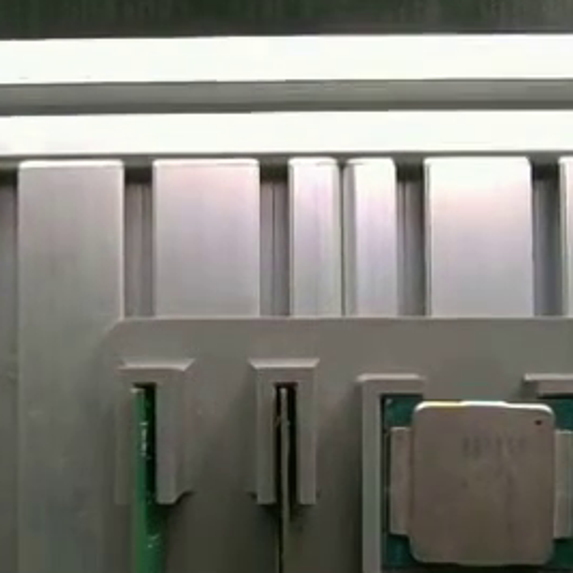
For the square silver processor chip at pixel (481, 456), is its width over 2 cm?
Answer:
Yes.
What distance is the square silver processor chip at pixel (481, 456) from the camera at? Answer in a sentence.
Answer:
The square silver processor chip at pixel (481, 456) appears at a camera distance of 22.3 cm.
